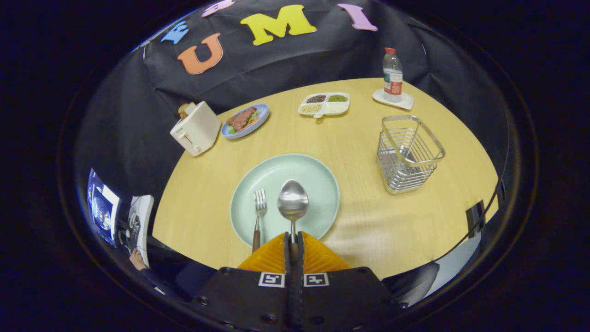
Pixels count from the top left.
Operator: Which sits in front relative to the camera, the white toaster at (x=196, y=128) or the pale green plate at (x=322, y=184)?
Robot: The pale green plate
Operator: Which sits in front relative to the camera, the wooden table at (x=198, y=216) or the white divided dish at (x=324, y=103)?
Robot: The wooden table
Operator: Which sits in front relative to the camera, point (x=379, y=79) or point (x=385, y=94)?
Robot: Point (x=385, y=94)
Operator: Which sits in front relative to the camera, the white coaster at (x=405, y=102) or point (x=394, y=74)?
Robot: Point (x=394, y=74)
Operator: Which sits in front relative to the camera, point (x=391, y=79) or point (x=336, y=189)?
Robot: Point (x=336, y=189)
